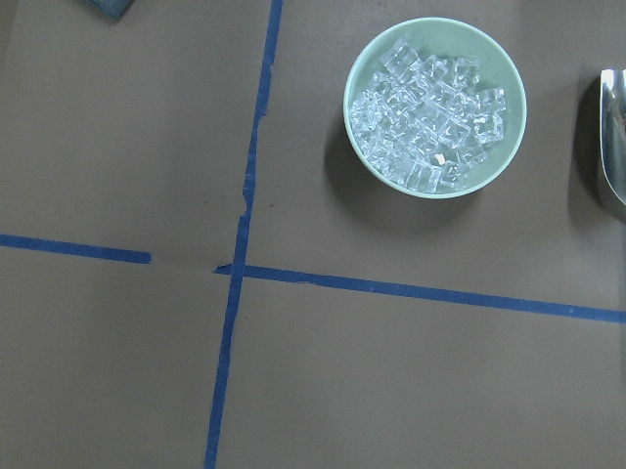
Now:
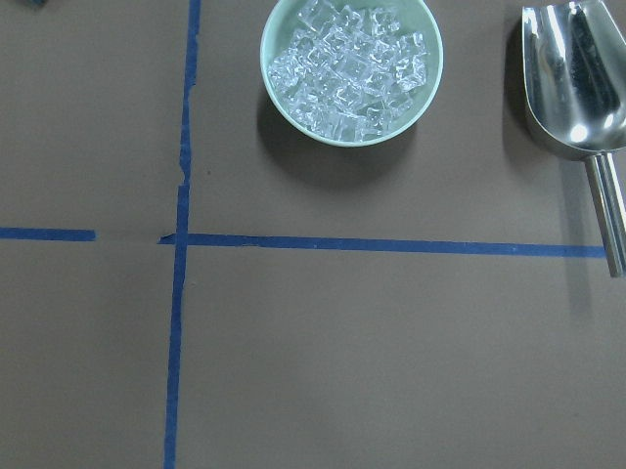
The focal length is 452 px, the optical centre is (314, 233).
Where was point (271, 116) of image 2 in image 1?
[339, 157]
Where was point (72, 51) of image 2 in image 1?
[145, 69]
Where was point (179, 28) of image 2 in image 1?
[254, 57]
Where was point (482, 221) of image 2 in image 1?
[541, 279]
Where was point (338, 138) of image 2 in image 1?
[411, 186]
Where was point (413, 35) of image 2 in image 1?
[494, 90]
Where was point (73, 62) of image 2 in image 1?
[145, 80]
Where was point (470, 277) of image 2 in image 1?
[525, 336]
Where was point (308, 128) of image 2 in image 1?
[381, 173]
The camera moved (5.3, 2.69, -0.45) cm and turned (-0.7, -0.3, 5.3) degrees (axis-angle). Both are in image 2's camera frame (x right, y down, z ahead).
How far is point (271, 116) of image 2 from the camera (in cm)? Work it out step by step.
In image 1: (339, 157)
Lens distortion: small
Without the rotation = (339, 157) rotated by (0.7, 0.3, -5.3) degrees = (334, 149)
Shift in x = 334 - 271 = 63 px
Pixels from centre = 334 - 314 = 20 px
Depth = (focal length × move right - pixels from centre × move ahead) / shift = (452 × 5.3 - 20 × (-0.45)) / 63 = (2395.6 - (-9)) / 63 = 2404.6 / 63 = 38.2 cm
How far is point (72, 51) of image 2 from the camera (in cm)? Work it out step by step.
In image 1: (145, 69)
Lens distortion: small
Without the rotation = (145, 69) rotated by (0.7, 0.3, -5.3) degrees = (132, 79)
Shift in x = 132 - 72 = 60 px
Pixels from centre = 132 - 314 = -182 px
Depth = (focal length × move right - pixels from centre × move ahead) / shift = (452 × 5.3 - (-182) × (-0.45)) / 60 = (2395.6 - 81.9) / 60 = 2313.7 / 60 = 38.6 cm
